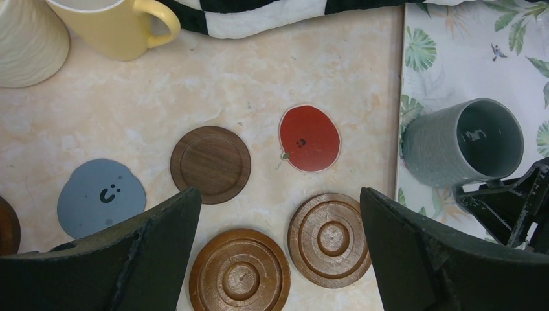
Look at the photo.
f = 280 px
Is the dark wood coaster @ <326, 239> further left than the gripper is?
no

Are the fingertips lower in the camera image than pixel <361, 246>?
No.

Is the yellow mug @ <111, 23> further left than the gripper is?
yes

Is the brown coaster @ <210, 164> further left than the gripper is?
yes

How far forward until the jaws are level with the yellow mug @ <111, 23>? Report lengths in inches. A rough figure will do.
Approx. 6 inches.

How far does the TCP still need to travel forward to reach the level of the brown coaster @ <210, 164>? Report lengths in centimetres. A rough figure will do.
Around 12 centimetres to go.

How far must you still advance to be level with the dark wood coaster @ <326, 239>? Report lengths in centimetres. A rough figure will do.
Roughly 6 centimetres ahead of the tips.

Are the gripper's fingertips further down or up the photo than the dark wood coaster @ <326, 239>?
In the photo, the gripper's fingertips appear further up.

